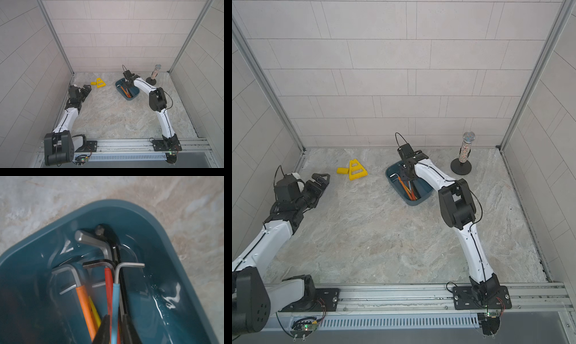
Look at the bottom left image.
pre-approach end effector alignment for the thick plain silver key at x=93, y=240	Left: 2 centimetres; up: 6 centimetres
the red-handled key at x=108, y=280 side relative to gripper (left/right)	Left
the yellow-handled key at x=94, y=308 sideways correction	Left: 3 centimetres
